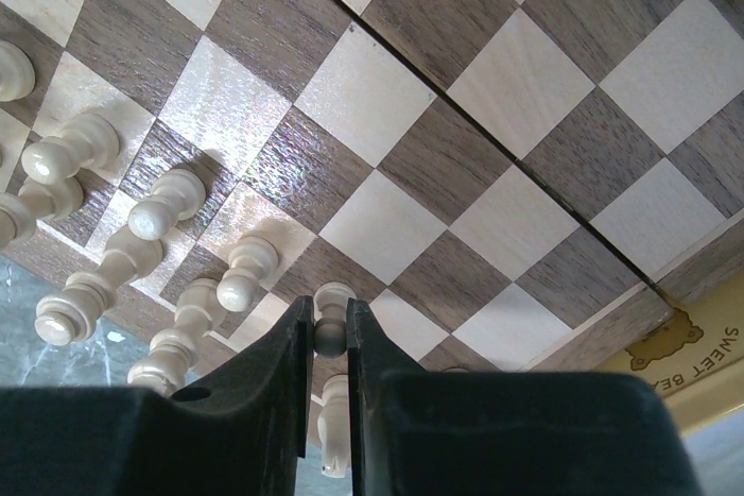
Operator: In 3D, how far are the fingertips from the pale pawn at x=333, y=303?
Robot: 1.2cm.
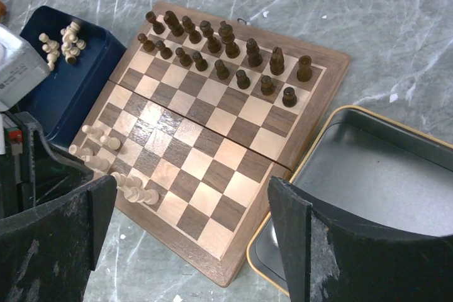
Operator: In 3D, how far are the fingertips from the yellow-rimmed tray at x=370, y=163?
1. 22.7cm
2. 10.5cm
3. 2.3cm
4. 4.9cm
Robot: 1
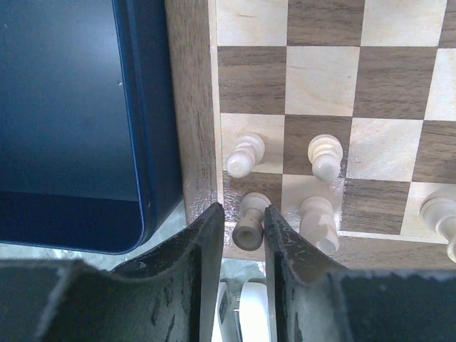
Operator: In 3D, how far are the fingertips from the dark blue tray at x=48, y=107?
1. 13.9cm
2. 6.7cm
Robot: 1
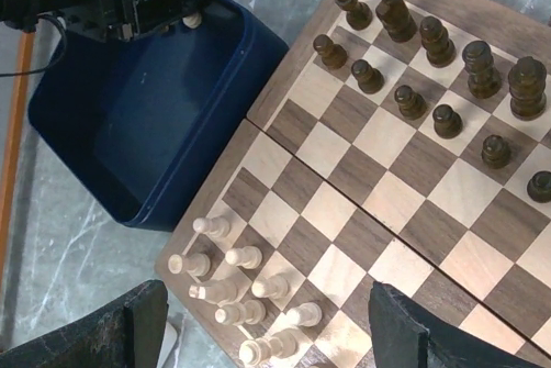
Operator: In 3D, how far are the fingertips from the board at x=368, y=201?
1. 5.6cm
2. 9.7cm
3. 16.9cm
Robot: 3
